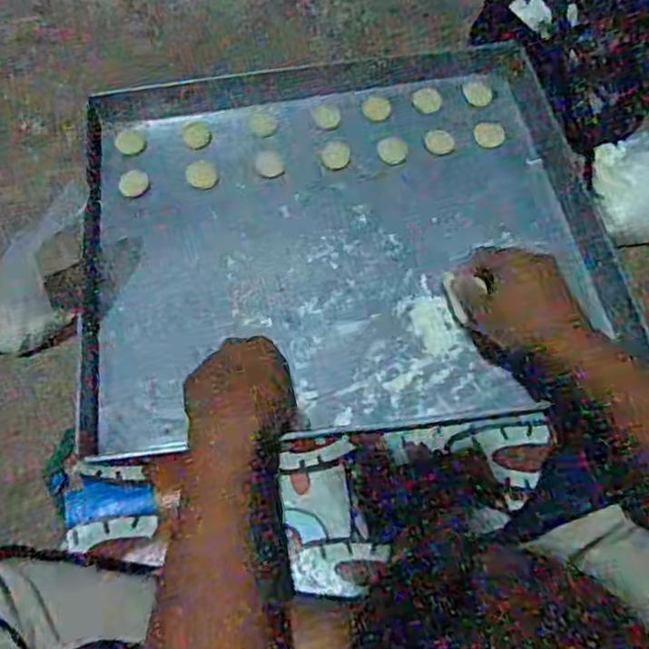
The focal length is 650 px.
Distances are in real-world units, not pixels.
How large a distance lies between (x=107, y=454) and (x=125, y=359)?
9.2 cm

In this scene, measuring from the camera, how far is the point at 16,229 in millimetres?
644

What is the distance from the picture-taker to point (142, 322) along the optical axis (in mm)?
642

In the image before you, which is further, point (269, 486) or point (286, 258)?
point (286, 258)

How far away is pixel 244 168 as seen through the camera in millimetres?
723

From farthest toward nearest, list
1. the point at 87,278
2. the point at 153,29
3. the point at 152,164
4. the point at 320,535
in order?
the point at 153,29
the point at 152,164
the point at 87,278
the point at 320,535

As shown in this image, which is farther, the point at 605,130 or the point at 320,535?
the point at 605,130

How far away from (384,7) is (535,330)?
17.92 inches

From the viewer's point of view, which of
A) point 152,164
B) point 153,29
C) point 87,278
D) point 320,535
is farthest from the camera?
point 153,29

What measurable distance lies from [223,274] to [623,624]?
16.88 inches

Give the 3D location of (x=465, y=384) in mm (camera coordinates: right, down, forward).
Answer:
(129, 53, 639)

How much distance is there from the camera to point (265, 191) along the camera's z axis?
71.4cm

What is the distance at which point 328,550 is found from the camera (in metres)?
0.57

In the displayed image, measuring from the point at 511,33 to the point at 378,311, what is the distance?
382 mm

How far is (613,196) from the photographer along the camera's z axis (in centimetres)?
69.5

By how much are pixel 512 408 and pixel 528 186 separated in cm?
24.6

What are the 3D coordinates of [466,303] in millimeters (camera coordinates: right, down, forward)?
(138, -23, 665)

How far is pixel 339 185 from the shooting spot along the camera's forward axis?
28.33 inches

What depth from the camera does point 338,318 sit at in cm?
66.0

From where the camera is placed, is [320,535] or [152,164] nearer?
[320,535]

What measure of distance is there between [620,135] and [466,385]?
324 millimetres

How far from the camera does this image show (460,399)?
0.63 meters

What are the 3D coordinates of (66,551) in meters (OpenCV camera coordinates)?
(-0.221, 0.192, 0.562)
